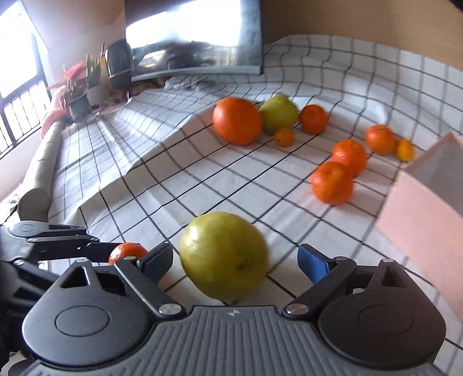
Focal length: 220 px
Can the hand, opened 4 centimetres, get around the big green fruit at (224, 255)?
no
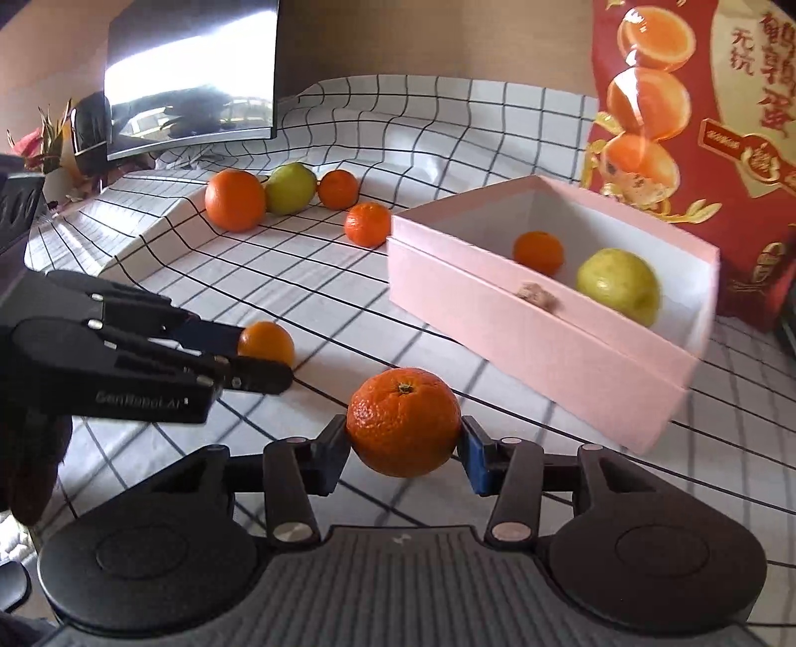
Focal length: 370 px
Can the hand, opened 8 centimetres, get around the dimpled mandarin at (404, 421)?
yes
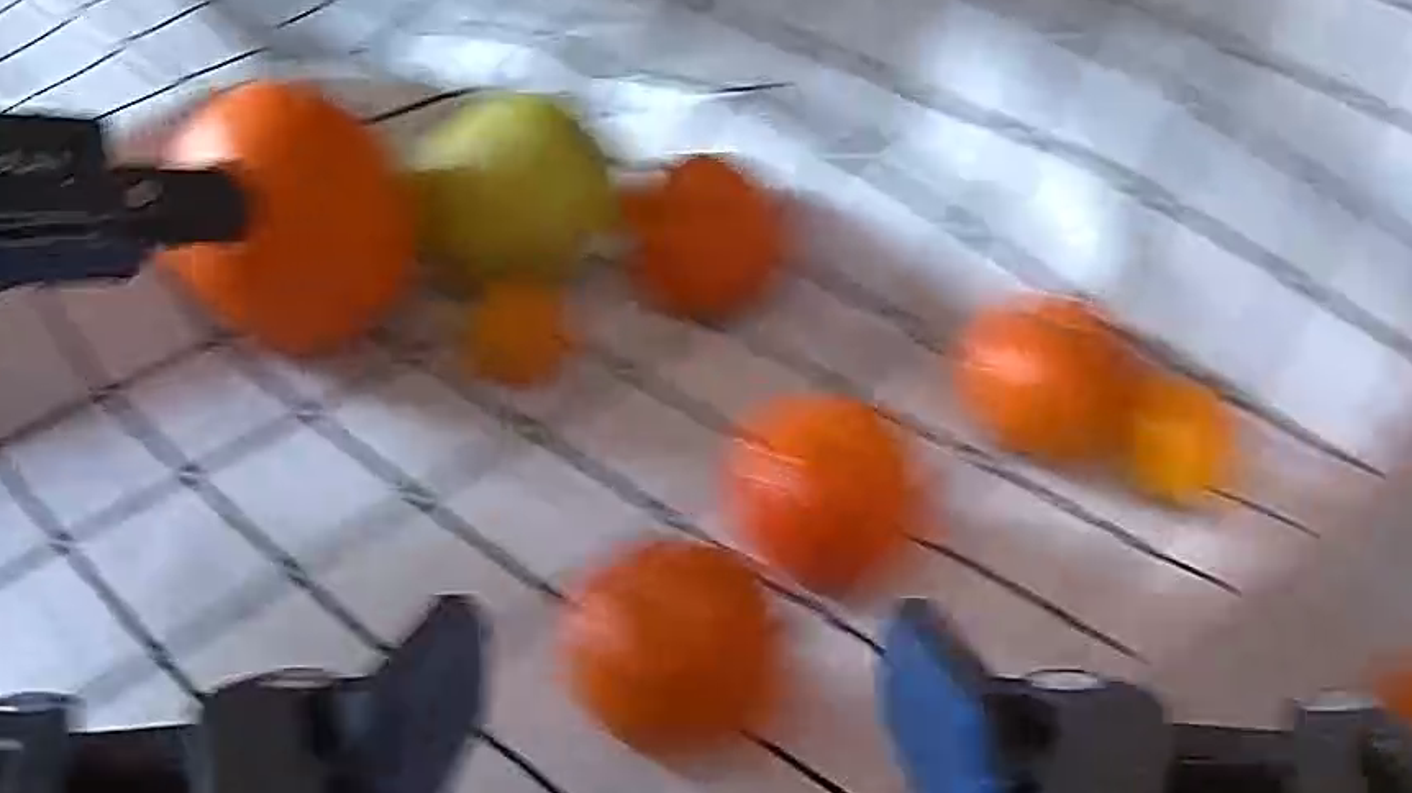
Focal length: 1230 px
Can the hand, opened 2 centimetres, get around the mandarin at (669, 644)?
no
